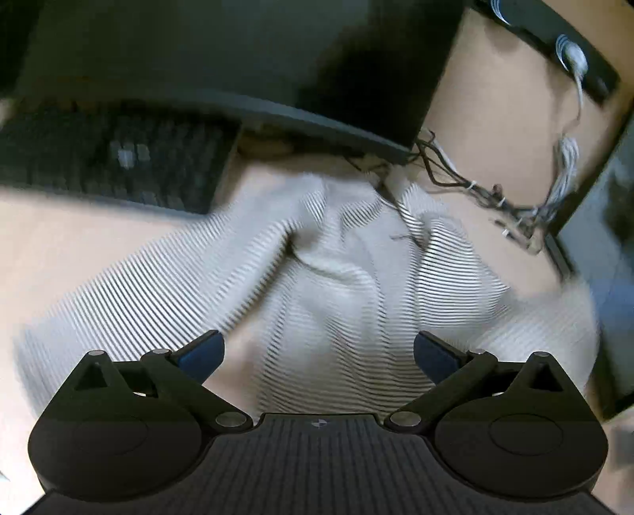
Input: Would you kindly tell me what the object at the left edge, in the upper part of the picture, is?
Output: It is a black keyboard, lying partly in the shadow of a screen.
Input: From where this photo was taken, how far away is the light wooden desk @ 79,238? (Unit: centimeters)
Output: 22.0 centimetres, roughly.
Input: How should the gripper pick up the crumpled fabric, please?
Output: Please pinch a raised fold gently and lift slowly, keeping clear of the nearby cables.
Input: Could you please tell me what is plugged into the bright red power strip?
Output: The power strip is actually black rather than red, and a white plug is in it.
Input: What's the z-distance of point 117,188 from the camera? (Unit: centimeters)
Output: It's 23.2 centimetres away.
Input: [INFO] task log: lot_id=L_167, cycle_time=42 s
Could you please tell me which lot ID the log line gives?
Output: The lot ID is L_167.
